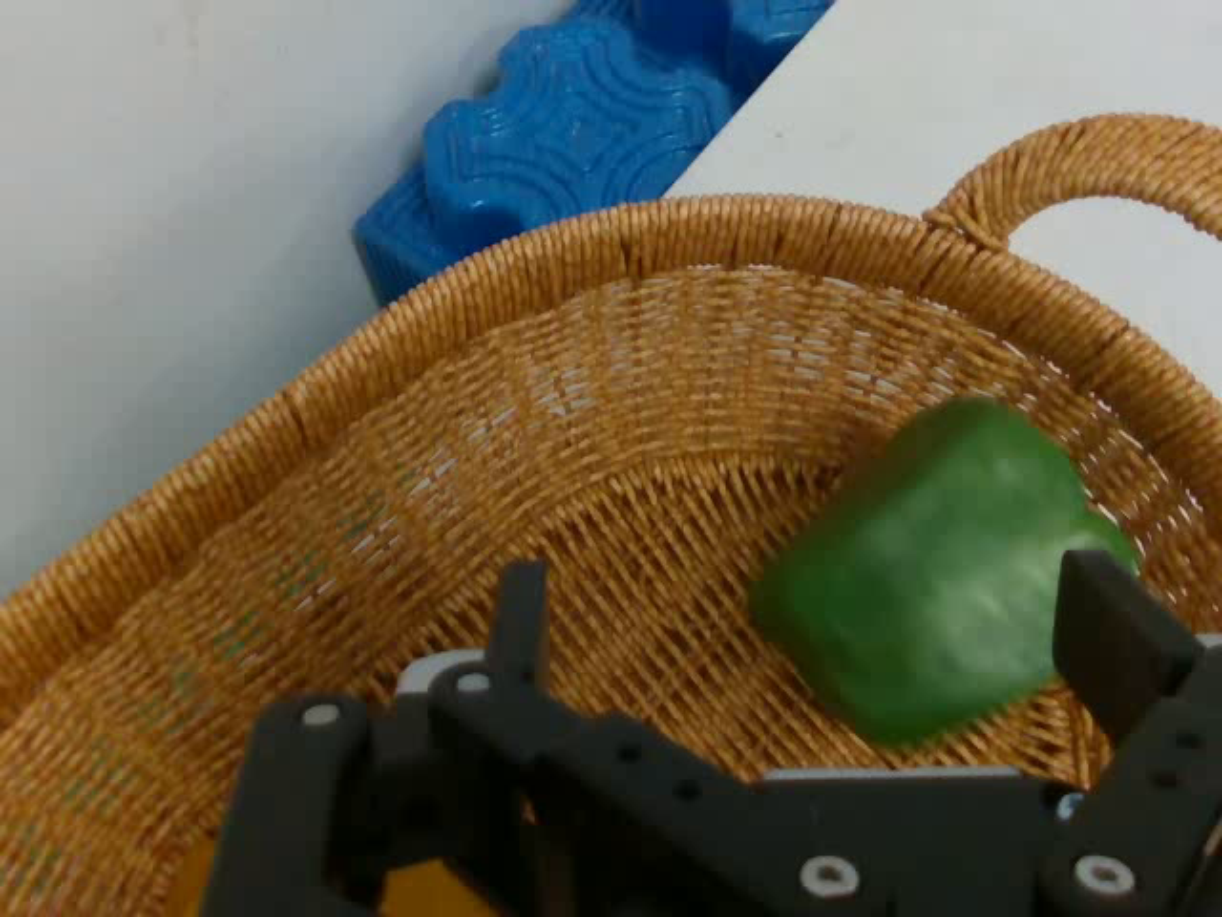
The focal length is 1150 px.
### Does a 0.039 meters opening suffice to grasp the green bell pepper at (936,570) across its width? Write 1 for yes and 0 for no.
0

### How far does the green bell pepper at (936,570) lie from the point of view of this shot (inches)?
10.1 inches

